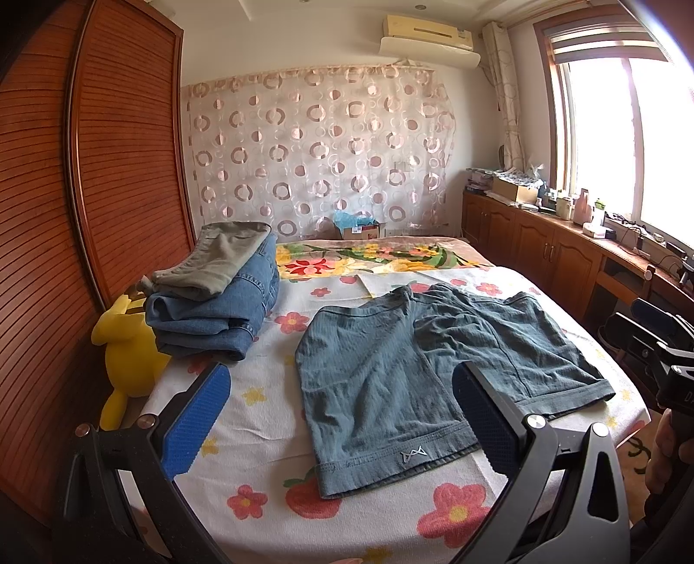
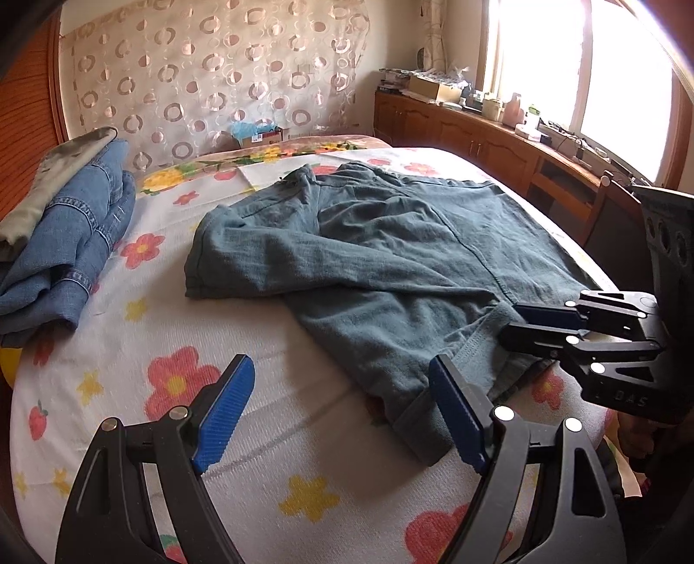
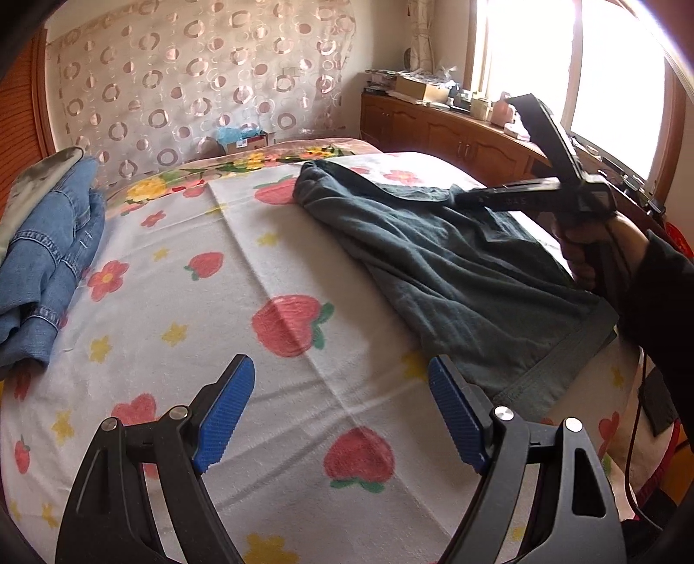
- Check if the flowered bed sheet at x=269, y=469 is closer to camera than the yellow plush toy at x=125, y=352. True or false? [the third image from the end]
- True
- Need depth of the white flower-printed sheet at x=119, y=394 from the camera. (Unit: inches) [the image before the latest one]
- 5.2 inches
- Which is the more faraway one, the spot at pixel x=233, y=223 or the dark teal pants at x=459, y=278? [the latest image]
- The spot at pixel x=233, y=223
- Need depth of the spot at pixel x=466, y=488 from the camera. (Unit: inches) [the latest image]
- 4.3 inches
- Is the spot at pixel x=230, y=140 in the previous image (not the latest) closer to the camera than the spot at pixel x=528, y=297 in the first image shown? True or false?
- False
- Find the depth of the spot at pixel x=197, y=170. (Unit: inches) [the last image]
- 43.3 inches
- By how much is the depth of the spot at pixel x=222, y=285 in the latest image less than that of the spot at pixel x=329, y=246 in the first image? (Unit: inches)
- 54.4 inches
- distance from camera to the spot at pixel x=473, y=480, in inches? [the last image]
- 4.4 inches
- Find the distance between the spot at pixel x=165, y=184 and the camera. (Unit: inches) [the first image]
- 40.9 inches
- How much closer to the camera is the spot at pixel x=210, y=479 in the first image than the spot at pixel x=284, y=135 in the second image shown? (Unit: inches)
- 62.4 inches
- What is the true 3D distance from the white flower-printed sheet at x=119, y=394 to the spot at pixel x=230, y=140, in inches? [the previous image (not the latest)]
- 84.7 inches
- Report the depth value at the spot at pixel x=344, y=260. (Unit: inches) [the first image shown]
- 55.4 inches
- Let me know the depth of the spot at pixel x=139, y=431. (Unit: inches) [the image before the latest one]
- 2.4 inches
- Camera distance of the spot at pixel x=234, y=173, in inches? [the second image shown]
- 14.1 inches
